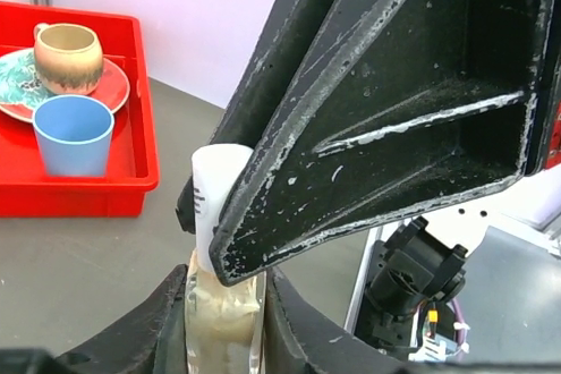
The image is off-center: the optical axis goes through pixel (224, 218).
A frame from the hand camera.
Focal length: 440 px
Q1. Determine the vector, in inches, from the camera's origin to the blue cup, with components along x right, y down, z forward.
A1. [-7.2, -4.5, 21.2]

Q2. Please provide the camera-relative position of the bottle as an (x, y, z) triple in inches, using the convention x right, y down, z forward.
A2. [0.0, 1.0, 4.4]

Q3. What is the 3D position of the mug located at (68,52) relative to the camera, given as x, y, z in inches with axes x right, y down, z forward?
A3. [-8.9, -9.4, 25.1]

